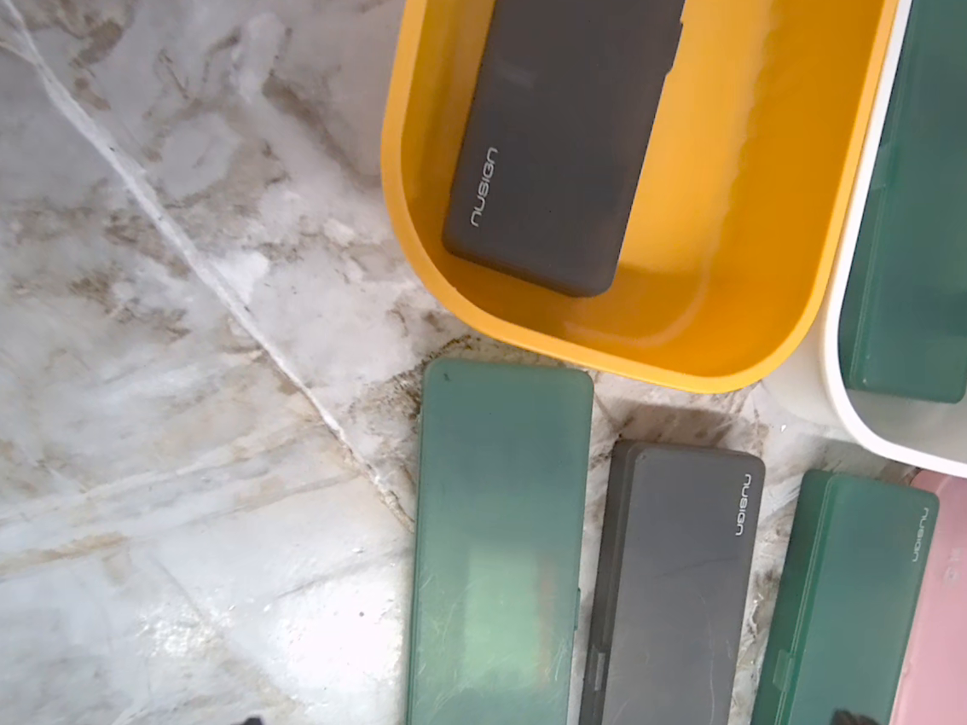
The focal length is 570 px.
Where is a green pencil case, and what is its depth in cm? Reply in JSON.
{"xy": [503, 416], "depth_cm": 22.7}
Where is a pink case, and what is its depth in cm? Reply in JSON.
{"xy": [952, 647], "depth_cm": 32.4}
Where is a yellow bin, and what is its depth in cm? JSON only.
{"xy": [703, 316], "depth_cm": 25.6}
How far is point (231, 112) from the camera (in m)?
0.206
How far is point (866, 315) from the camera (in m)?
0.267
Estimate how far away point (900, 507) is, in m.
0.291
